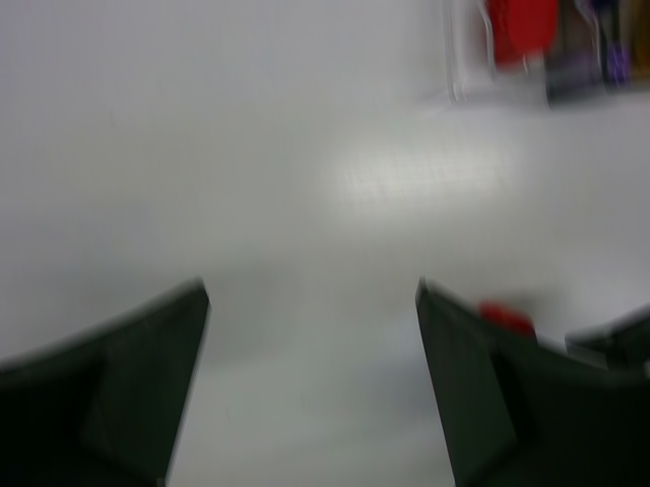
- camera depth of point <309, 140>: 30.6 centimeters
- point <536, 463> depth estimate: 6.9 centimeters
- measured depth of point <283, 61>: 29.8 centimeters
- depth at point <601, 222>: 35.0 centimeters
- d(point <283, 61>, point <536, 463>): 29.7 centimeters
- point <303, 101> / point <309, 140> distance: 2.9 centimeters
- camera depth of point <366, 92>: 30.9 centimeters
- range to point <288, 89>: 30.1 centimeters
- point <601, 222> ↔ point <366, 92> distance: 23.8 centimeters
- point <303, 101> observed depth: 30.3 centimeters
